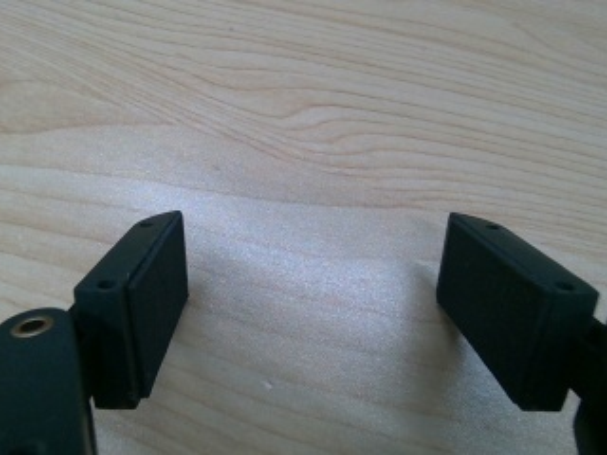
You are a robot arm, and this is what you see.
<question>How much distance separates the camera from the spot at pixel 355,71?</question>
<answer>Its depth is about 14.6 cm.</answer>
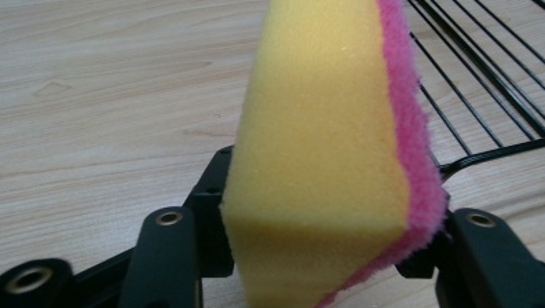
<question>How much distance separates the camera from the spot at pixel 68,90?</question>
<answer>Its depth is about 19.5 cm.</answer>
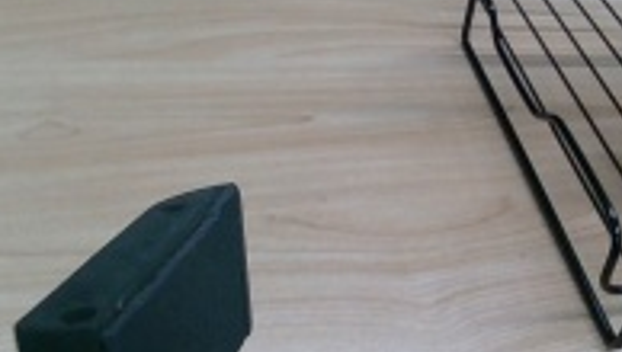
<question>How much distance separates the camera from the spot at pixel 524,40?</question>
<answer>Its depth is about 37.5 cm.</answer>
